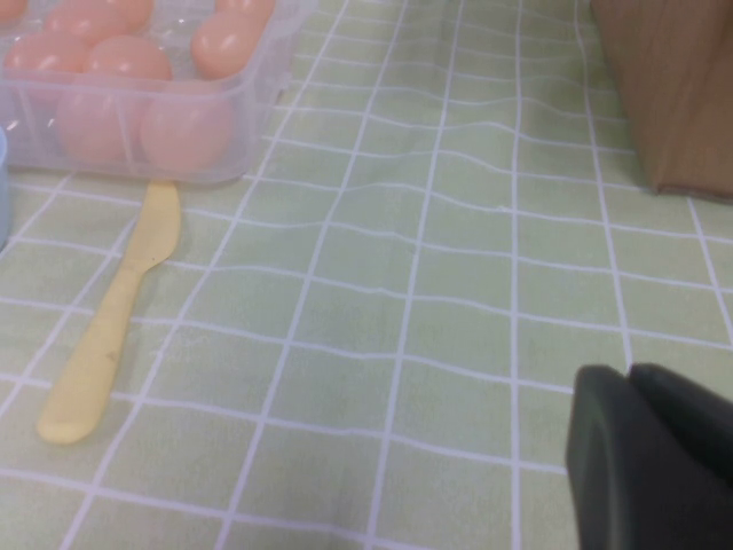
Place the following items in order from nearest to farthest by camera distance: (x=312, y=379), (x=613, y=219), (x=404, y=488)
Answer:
(x=404, y=488) < (x=312, y=379) < (x=613, y=219)

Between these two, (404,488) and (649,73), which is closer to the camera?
(404,488)

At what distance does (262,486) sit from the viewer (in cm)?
23.4

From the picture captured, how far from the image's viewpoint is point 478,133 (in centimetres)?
40.9

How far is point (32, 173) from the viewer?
37.2 cm

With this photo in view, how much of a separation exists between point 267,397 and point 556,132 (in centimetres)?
24.8

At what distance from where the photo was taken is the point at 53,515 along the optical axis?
228 millimetres

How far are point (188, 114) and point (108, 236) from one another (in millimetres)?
71

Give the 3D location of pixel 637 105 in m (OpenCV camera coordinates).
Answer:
(0.159, -0.101, 0.396)

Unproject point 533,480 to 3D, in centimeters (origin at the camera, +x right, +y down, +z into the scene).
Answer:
(6.0, 6.7, 23.6)

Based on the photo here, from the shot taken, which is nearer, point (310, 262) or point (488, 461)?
point (488, 461)

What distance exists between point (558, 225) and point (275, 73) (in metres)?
0.19

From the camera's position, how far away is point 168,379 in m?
0.27

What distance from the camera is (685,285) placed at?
31.3 centimetres

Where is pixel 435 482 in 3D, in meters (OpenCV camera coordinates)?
(0.026, 0.068, 0.234)

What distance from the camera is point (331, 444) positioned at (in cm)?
24.7

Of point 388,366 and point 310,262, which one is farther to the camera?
point 310,262

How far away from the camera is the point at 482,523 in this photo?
0.22 meters

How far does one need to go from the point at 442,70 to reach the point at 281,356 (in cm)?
27.1

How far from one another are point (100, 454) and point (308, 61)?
0.32 metres

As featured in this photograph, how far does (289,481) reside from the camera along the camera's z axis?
23.5 cm

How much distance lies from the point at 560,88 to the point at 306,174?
0.19m

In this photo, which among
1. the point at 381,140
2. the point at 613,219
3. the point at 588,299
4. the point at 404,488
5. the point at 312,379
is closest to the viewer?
the point at 404,488
